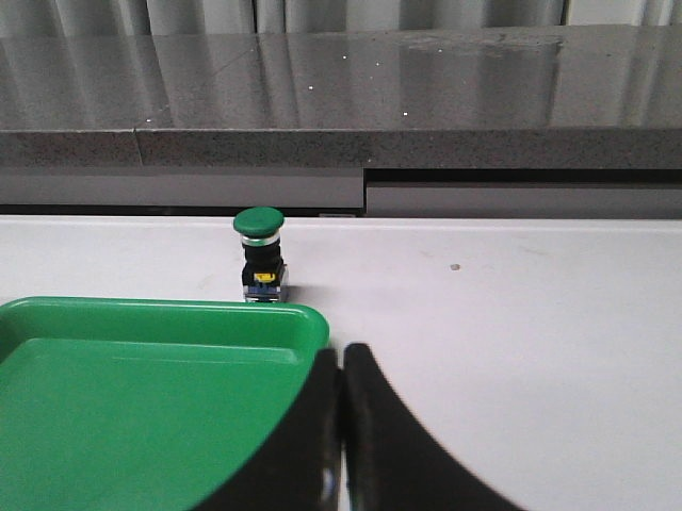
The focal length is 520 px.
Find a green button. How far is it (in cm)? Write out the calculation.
Position in the image: (257, 223)
Edge pixels: (233, 221), (282, 221)
Size in pixels = 282 - 233 = 49 px
Actual size ≈ 3.6 cm
Distance from the camera = focal length · actual size / size in pixels = 520 · 3.6 / 49 = 38.2 cm
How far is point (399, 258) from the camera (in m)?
0.481
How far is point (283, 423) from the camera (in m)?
0.082
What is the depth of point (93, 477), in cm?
29.3
